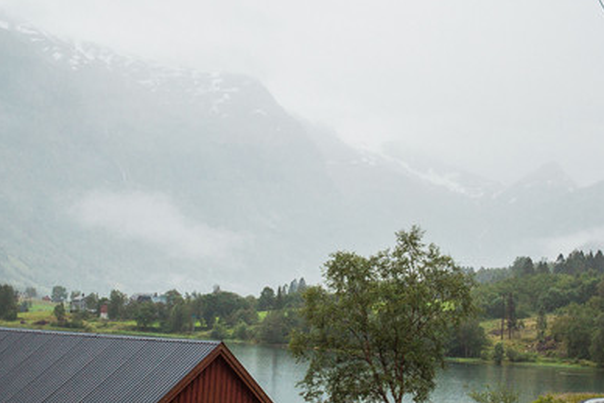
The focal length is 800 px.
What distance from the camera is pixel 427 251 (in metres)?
41.9

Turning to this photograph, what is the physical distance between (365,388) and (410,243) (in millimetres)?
7671

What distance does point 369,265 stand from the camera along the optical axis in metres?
41.2

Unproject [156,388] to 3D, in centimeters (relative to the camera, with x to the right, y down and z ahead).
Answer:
(-366, 468, 2005)

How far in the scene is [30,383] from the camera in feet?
68.6

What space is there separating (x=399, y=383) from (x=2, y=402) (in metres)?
24.4

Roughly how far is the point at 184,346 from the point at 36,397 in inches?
160

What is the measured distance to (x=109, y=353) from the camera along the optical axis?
21.7 metres

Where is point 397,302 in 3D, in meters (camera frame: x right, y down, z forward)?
(4.62, 4.96, 40.02)

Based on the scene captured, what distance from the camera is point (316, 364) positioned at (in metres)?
41.6

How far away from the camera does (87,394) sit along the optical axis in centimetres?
2004

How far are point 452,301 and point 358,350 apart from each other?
533cm

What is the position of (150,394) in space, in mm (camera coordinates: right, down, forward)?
(-3772, 4776, 19809)

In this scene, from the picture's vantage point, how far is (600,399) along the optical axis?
66.0m

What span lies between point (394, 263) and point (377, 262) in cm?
87

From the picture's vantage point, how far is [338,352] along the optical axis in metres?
41.4

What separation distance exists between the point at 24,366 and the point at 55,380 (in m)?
1.57

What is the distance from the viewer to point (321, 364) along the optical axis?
41.7 m
